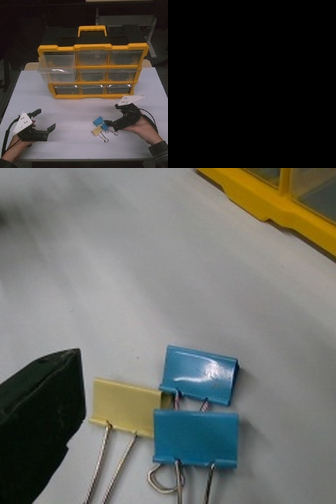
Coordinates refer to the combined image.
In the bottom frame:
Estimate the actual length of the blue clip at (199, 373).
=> 4.1 centimetres.
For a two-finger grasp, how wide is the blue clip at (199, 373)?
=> 2.7 centimetres.
